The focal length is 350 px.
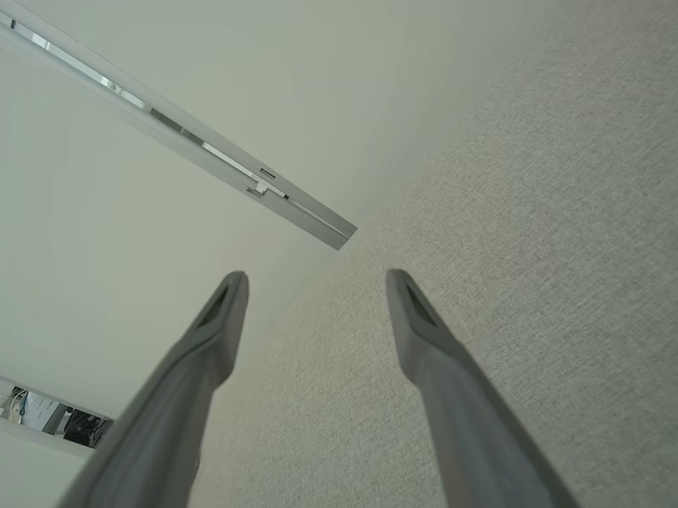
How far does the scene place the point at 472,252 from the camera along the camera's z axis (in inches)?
10.76

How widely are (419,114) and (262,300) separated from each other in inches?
22.57

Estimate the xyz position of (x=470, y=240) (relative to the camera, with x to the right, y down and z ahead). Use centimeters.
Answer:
(10.2, -1.0, 28.2)

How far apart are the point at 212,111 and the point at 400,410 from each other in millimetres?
641

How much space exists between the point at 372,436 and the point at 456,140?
0.307m

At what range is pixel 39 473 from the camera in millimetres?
769

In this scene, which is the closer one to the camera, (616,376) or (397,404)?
(616,376)

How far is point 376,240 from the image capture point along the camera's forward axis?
16.29 inches

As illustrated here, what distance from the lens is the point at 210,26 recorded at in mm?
593

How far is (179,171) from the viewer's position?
719 millimetres

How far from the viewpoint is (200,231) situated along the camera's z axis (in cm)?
79.2

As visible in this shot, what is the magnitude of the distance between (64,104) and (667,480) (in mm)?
914

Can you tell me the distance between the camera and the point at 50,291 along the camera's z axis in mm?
839

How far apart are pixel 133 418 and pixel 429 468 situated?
8.01 inches

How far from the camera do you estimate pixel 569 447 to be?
166mm

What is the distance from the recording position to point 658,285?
170 mm

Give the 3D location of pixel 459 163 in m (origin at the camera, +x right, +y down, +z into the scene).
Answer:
(0.119, -0.090, 0.358)

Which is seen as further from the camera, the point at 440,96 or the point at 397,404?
the point at 440,96

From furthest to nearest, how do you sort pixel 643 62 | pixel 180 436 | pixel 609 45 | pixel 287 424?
1. pixel 287 424
2. pixel 609 45
3. pixel 643 62
4. pixel 180 436

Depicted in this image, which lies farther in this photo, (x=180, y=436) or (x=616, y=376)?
(x=616, y=376)

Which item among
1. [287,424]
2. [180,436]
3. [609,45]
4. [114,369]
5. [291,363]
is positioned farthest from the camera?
[114,369]

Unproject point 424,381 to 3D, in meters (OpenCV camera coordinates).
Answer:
(0.020, 0.030, 0.083)

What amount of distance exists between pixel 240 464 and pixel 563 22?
58.0 cm
